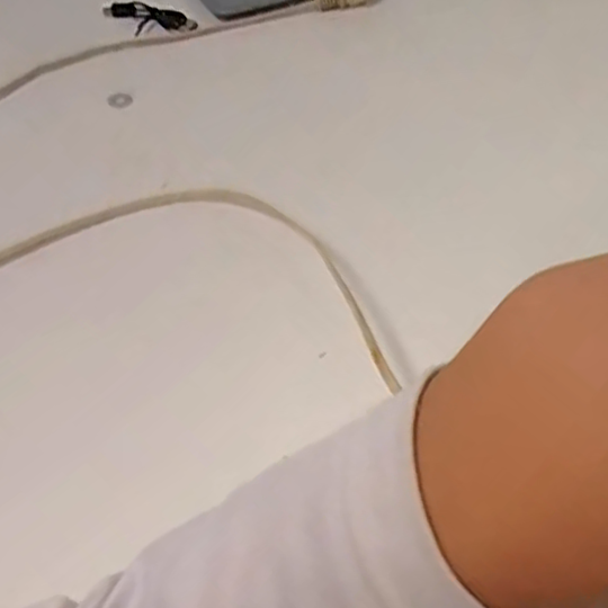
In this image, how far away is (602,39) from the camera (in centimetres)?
66.1

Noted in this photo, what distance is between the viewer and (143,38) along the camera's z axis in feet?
1.84

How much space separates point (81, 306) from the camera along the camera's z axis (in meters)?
0.46

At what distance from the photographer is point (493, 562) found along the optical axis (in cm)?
10.6

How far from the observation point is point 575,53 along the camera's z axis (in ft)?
2.19

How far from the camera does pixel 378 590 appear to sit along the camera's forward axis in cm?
11.9

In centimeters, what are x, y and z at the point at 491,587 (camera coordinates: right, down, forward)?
(2.8, 4.2, 10.7)

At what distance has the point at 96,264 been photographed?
0.45m

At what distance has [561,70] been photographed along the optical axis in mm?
674

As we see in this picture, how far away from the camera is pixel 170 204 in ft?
1.48

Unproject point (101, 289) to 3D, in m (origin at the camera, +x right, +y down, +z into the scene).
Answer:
(-0.121, -0.008, 0.461)

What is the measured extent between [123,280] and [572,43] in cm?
45.6

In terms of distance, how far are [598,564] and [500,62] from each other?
0.63 m

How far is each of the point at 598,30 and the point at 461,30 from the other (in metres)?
0.12

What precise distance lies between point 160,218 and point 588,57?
0.44 metres

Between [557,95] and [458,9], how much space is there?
0.12 metres

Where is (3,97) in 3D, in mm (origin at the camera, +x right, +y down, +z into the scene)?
(-196, -135, 515)

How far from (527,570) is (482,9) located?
62.0 cm
